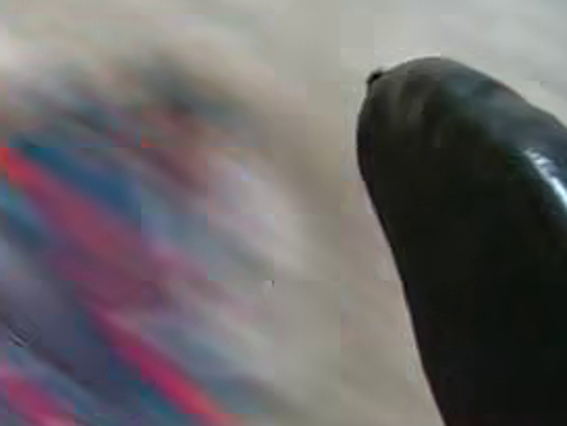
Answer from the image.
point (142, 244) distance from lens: 21.0 cm
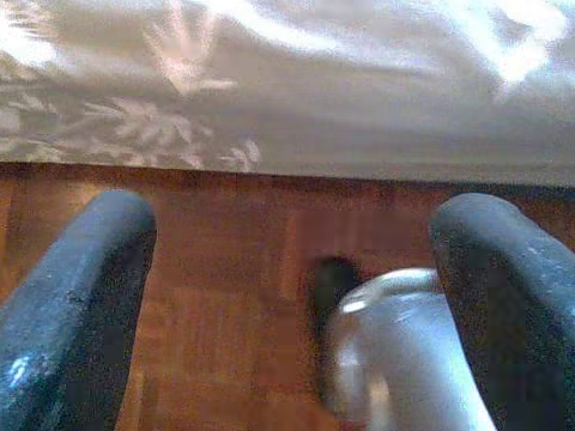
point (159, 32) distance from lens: 28.5 cm
